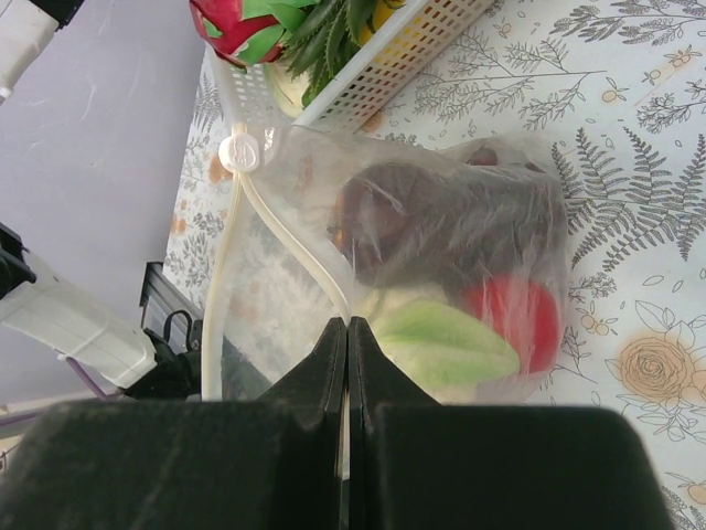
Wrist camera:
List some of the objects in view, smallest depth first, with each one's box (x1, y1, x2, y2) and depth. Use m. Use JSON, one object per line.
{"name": "green aloe leaf", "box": [325, 10, 346, 76], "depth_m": 0.308}
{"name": "white plastic basket", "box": [212, 0, 494, 132], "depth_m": 0.335}
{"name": "red dragon fruit", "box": [190, 0, 315, 68], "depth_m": 0.359}
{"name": "green aloe leaf", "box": [237, 24, 285, 65], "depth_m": 0.365}

